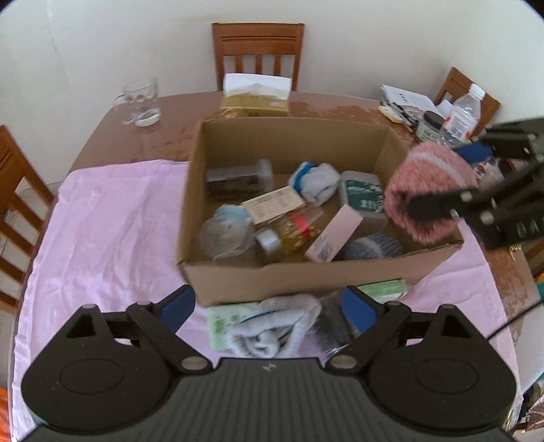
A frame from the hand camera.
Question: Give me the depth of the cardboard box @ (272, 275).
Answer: 20.2 cm

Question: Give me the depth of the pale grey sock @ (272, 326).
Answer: 19.3 cm

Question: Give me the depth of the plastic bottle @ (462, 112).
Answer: 34.2 cm

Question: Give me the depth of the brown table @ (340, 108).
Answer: 57.4 cm

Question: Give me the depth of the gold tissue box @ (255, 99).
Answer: 44.2 cm

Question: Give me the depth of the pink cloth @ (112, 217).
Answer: 32.5 cm

